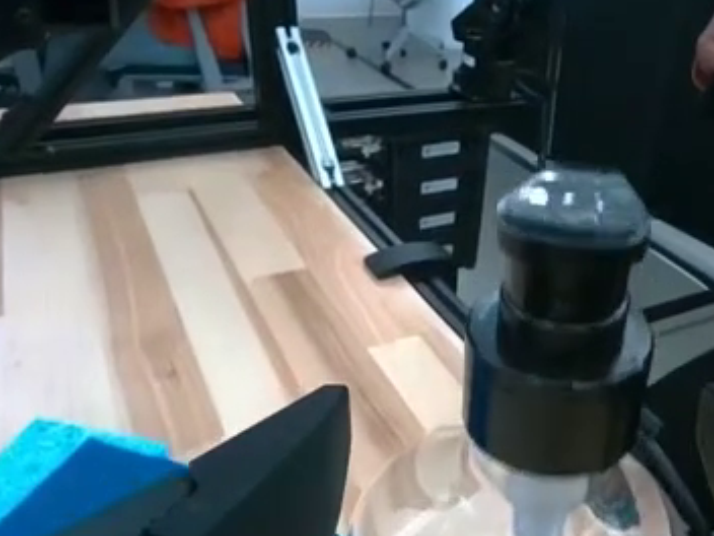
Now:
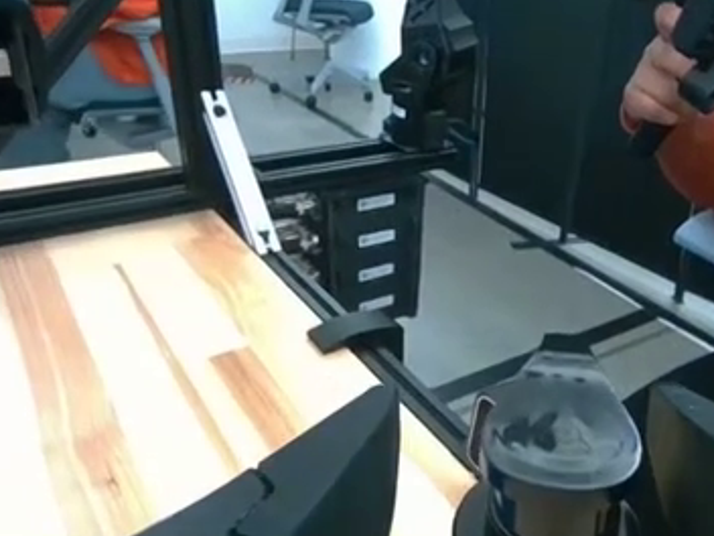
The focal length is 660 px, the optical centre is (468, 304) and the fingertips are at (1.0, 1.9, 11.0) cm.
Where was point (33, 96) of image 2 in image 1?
[116, 4]
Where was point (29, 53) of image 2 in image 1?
out of view
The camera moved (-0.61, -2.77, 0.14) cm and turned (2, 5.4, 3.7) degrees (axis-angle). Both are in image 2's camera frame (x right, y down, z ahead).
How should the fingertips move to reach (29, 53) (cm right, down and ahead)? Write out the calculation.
Same point in image 1: out of view, so can't triangulate
Depth by eye: about 24.7 cm
Right of the camera: about -16.7 cm
Down from the camera: about -9.5 cm
Offset = (right, down, depth) - fingertips = (-16.7, -9.5, 24.7) - (1.0, 1.9, 11.0) = (-17.7, -11.4, 13.7) cm
Is that point where the fingertips would close? no
